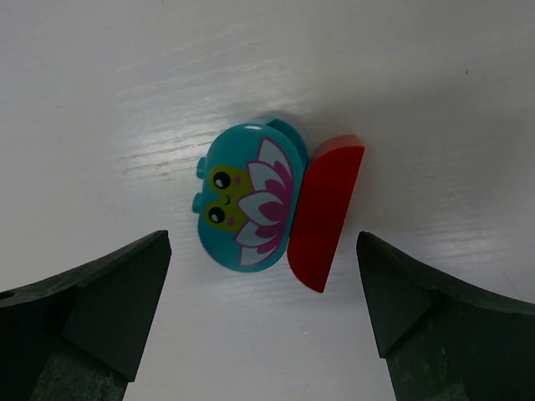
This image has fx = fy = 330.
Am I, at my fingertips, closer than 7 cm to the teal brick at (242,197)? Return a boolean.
True

